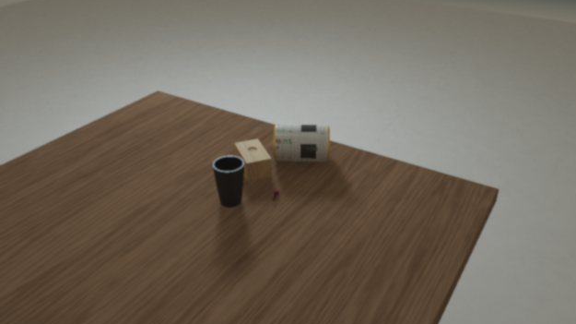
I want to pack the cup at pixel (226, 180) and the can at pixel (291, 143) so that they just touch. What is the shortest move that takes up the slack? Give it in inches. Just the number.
4

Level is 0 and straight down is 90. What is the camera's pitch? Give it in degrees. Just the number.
31

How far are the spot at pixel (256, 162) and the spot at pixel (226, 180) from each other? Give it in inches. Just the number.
4

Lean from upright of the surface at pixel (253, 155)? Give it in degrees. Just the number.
87

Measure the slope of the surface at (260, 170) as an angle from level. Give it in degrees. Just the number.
90

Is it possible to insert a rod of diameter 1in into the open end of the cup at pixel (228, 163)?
yep

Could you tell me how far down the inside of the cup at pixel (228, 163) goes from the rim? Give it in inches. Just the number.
3

